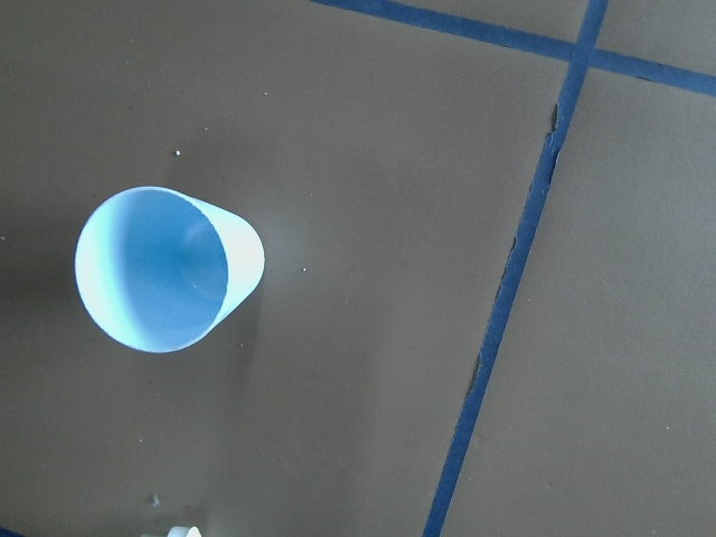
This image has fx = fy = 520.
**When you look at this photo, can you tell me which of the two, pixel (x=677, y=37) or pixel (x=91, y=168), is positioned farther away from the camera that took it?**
Pixel (x=91, y=168).

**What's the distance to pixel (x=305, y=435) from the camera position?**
31.7 centimeters.

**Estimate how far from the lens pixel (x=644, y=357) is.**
28.8 centimeters.

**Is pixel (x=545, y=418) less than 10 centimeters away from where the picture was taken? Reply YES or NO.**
NO.

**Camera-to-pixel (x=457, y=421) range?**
30.5 centimeters.

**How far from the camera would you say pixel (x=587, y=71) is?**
27.8 centimeters.

